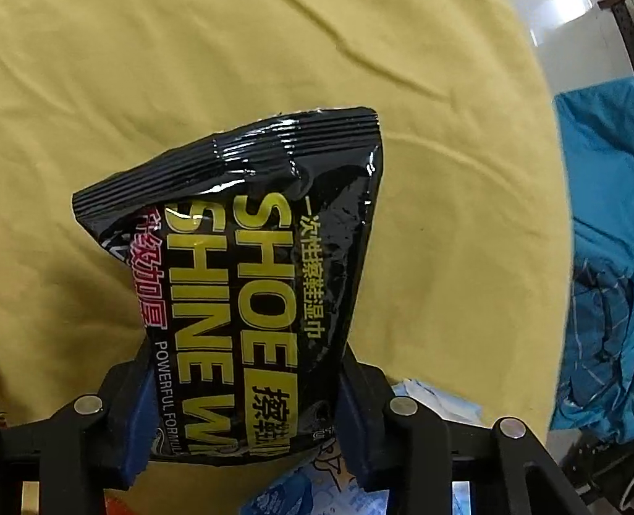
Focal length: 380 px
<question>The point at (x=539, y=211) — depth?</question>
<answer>15.2 cm</answer>
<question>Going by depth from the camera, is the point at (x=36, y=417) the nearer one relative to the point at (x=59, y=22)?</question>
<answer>no</answer>
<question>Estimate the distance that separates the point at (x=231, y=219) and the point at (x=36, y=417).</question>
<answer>15.2 cm</answer>
